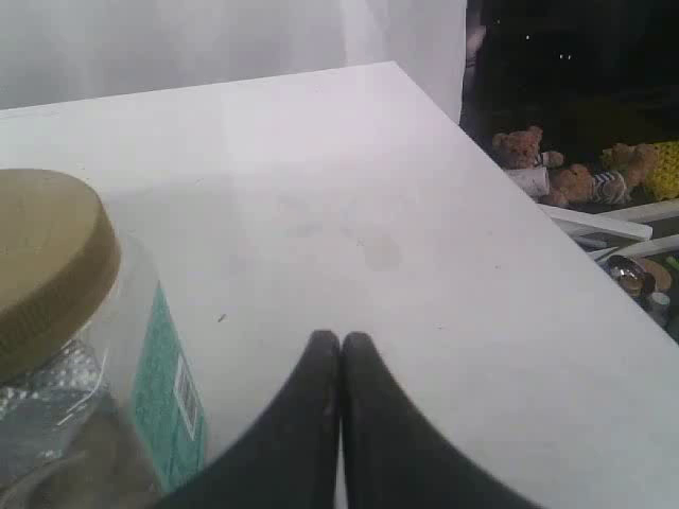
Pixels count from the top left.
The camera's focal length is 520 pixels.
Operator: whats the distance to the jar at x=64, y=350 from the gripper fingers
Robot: about 89 millimetres
